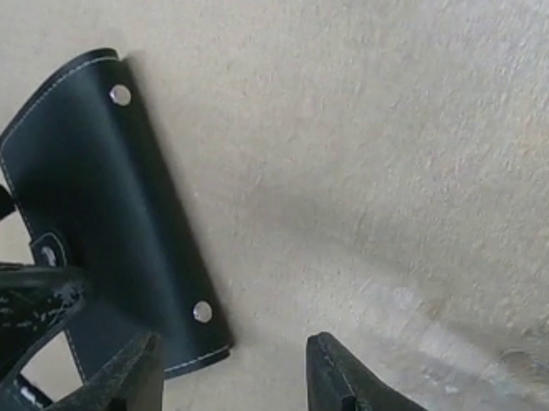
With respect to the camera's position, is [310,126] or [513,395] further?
[310,126]

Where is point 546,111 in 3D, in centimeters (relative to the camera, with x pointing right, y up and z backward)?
(5.3, 1.8, -13.3)

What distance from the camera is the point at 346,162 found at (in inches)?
6.57

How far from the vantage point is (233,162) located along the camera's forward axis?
0.633 feet

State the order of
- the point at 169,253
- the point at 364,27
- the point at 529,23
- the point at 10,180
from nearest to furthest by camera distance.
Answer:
the point at 529,23, the point at 364,27, the point at 169,253, the point at 10,180

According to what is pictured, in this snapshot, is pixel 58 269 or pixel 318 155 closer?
pixel 318 155

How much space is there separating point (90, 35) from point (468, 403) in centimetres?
17.0

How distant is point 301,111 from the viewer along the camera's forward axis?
17.3 cm

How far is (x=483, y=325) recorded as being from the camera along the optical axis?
150 mm

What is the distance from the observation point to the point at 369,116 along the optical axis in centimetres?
16.0

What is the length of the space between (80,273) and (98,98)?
55mm

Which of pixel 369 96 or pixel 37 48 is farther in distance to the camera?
pixel 37 48

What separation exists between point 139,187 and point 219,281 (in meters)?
0.039

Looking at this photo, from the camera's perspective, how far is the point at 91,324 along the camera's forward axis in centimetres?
22.5

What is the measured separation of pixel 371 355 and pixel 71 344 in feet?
0.403

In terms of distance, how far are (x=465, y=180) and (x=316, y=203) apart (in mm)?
43

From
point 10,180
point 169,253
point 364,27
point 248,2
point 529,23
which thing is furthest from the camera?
point 10,180

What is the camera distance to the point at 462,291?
152 mm

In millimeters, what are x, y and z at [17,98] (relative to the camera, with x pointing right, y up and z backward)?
(-107, 45, -270)

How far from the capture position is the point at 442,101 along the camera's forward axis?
0.482 feet

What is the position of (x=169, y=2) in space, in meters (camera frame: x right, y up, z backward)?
(-0.031, 0.060, -0.198)

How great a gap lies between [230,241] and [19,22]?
132 millimetres

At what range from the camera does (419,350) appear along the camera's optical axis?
16.2 centimetres
